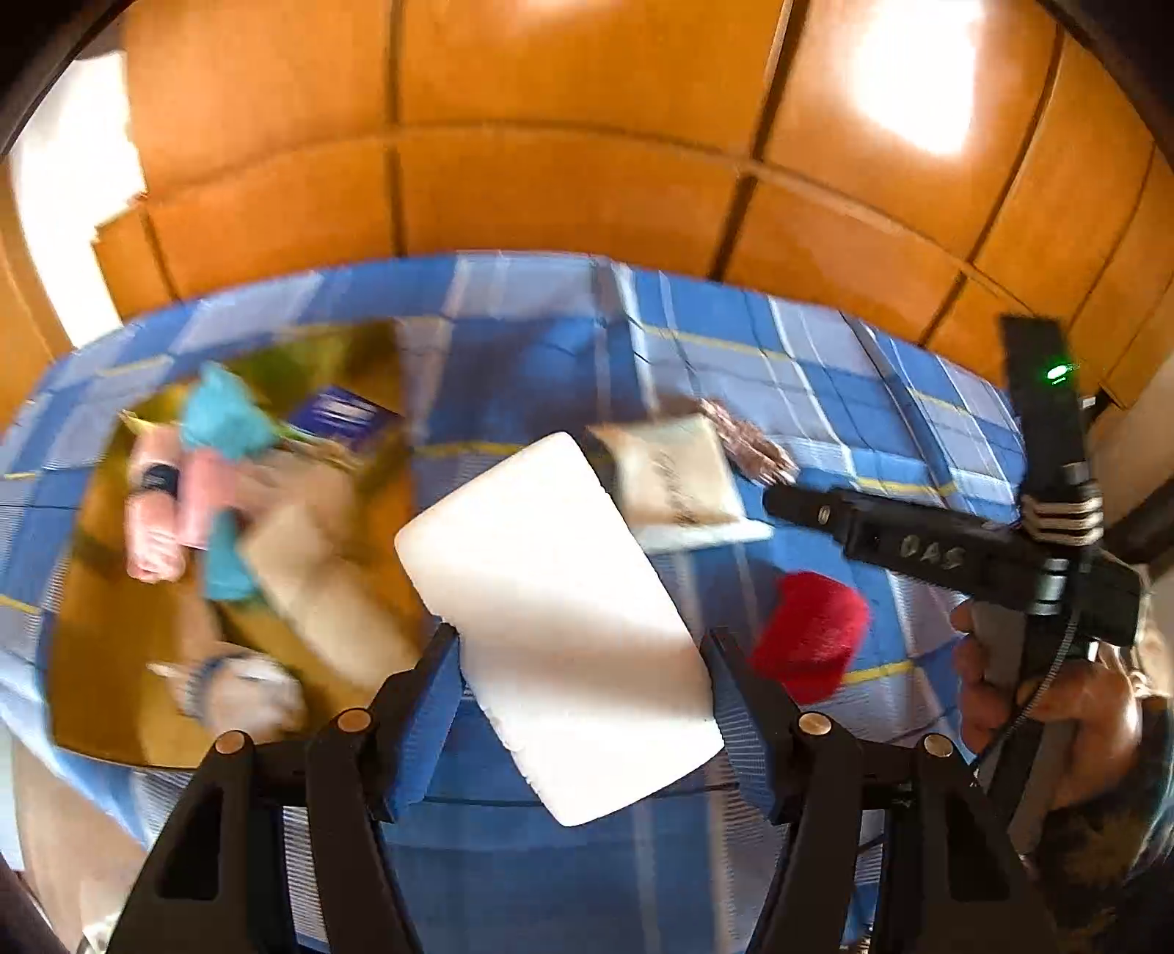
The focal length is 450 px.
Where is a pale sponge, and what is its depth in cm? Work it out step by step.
Pixel: (580, 660)
Edges: (472, 689), (659, 580)
Span in the image = sqrt((659 - 472)**2 + (689 - 580)**2) = 216 px
Actual span ~ 5.7 cm
Distance from the camera = focal length * actual span / span in the image = 450 * 5.7 / 216 = 11.9 cm
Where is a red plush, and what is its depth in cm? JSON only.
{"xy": [813, 634], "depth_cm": 21.3}
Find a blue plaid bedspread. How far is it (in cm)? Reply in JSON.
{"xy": [519, 349], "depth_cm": 34.4}
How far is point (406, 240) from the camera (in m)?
0.420
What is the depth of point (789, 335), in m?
0.425
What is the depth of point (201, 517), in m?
0.195
